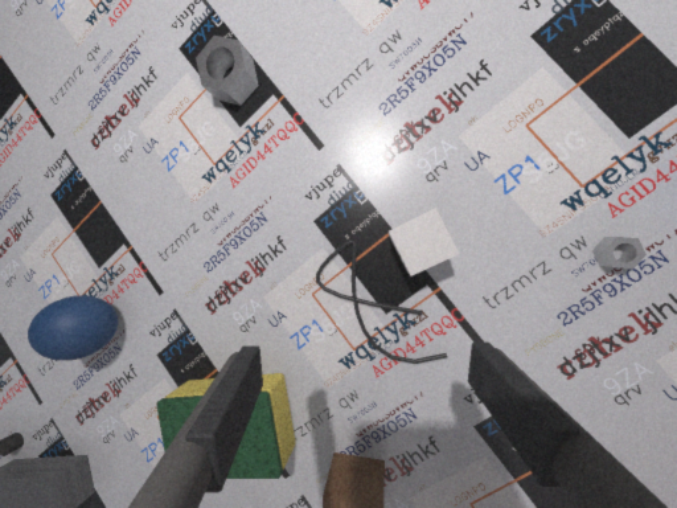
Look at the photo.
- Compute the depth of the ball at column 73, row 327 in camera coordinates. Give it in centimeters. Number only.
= 20.2
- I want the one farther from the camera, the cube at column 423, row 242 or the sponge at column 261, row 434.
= sponge
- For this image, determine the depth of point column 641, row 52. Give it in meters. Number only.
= 0.162
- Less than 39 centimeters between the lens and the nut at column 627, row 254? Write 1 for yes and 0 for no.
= 1
